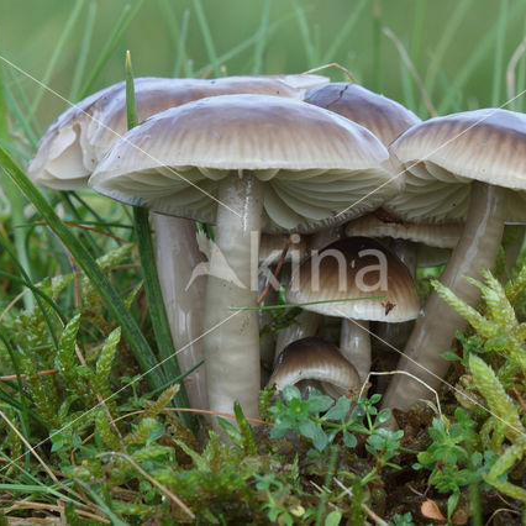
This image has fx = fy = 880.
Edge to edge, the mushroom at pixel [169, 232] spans 0.056m.
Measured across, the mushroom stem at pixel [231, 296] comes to 0.008m.
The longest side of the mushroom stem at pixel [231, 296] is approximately 0.039m.
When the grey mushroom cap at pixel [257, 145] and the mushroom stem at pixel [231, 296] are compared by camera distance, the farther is the mushroom stem.
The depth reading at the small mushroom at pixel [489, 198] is 0.150m.
